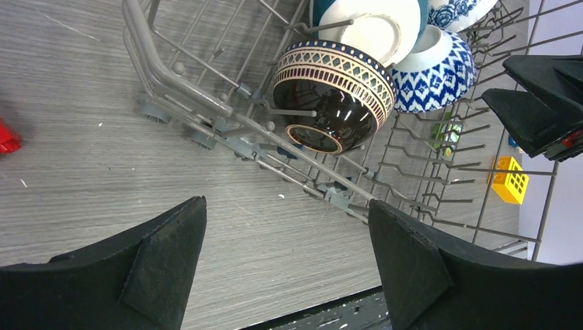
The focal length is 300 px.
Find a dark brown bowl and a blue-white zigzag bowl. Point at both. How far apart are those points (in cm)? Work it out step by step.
Dark brown bowl: pixel (333, 82), depth ≈ 21.9 cm
Blue-white zigzag bowl: pixel (434, 75), depth ≈ 31.6 cm
Gap across the image ≈ 12.7 cm
Depth gap = 31.6 − 21.9 = 9.7 cm
Distance = √(gap across the image² + depth gap²) = √(12.7² + 9.7²) = 16.0 cm
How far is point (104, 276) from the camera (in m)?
0.068
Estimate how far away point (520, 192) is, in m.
0.616
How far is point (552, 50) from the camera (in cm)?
65.7
